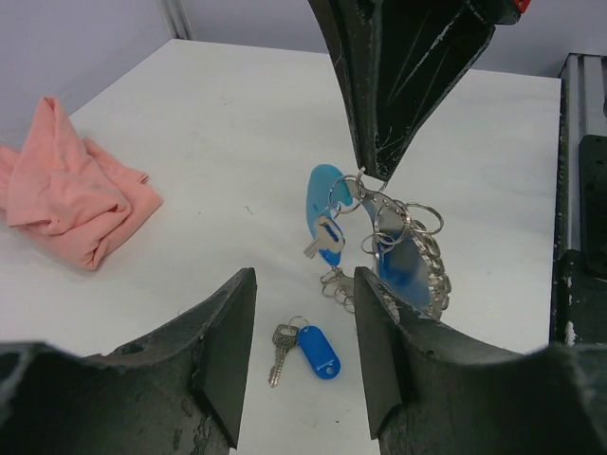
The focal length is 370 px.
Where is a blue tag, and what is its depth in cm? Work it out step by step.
Pixel: (319, 353)
Edge pixels: (305, 327), (333, 378)
Size in pixels = √((333 − 305)² + (378 − 327)²) = 58 px
Actual size ≈ 4.6 cm
Depth = focal length × actual size ÷ size in pixels = 370 × 4.6 ÷ 58 = 29.3 cm
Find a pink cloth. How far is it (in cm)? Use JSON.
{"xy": [68, 194], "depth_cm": 37.7}
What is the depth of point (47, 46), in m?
0.561
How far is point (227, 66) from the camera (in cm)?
64.1
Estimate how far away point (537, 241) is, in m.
0.352
